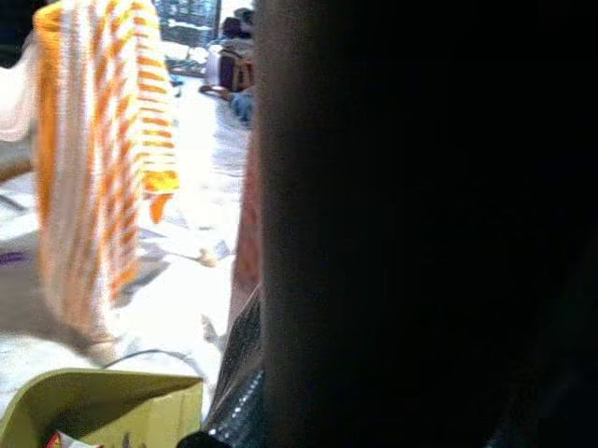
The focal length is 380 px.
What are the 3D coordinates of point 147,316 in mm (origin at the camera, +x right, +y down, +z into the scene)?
(-456, 293, 1123)

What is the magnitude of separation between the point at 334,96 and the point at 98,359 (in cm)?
112.7

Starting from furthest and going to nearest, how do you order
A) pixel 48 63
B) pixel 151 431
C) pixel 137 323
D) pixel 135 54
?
pixel 137 323 → pixel 135 54 → pixel 48 63 → pixel 151 431

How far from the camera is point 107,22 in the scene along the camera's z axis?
2.600 ft

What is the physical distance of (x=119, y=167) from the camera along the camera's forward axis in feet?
2.980

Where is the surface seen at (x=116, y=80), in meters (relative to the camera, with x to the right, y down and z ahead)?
(-0.406, -0.303, 0.834)

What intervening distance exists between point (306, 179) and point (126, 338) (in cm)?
115.3

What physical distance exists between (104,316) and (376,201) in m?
1.074

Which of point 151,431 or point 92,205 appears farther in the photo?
point 92,205

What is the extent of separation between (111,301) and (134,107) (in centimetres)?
49.8

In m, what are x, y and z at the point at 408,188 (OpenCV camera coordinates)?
(0.014, -0.004, 0.049)

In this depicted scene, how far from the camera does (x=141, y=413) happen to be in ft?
2.063

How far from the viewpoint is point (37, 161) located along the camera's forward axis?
0.840 meters

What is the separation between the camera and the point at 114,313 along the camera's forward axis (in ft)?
3.318

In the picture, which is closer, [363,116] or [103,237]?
[363,116]

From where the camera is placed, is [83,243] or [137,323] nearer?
[83,243]

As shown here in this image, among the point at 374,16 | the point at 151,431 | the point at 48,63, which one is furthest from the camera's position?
the point at 48,63

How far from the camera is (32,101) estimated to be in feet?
2.634

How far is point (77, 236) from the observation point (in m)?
0.882

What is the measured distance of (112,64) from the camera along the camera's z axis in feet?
2.680

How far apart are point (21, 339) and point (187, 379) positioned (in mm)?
608

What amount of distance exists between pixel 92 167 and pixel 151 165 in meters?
0.201

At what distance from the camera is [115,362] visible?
971 mm
